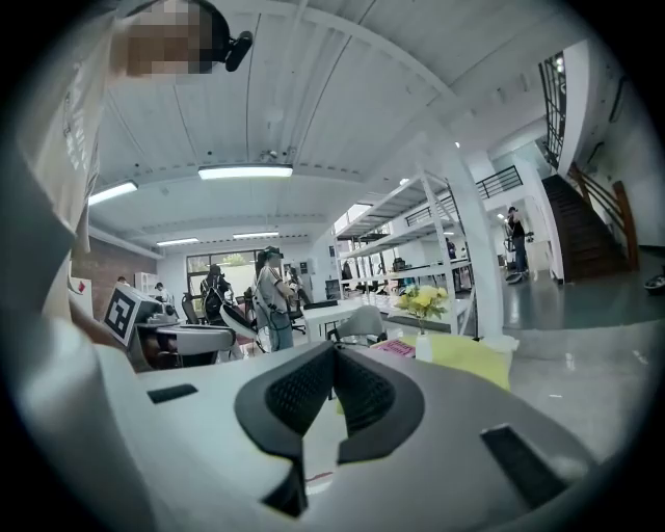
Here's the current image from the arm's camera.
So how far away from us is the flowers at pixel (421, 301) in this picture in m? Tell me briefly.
I'd say 0.53 m.
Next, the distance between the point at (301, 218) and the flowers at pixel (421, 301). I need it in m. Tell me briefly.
Roughly 4.06 m in a straight line.
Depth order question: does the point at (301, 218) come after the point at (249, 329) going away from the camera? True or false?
true
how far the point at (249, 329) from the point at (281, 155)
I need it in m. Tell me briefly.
It comes to 2.22 m.
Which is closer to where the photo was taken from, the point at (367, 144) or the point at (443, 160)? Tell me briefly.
Looks like the point at (443, 160).
